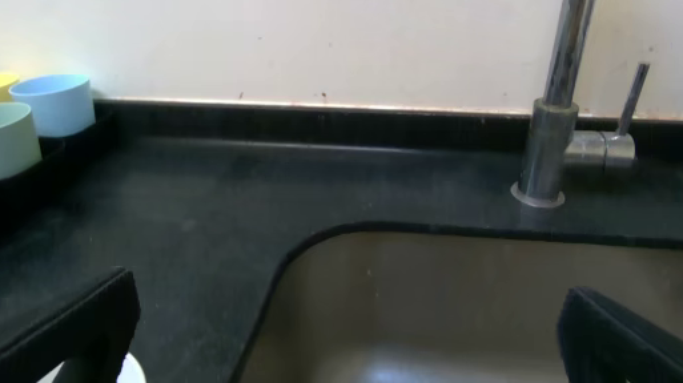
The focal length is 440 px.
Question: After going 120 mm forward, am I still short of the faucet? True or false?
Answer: true

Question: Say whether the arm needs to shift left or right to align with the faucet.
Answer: right

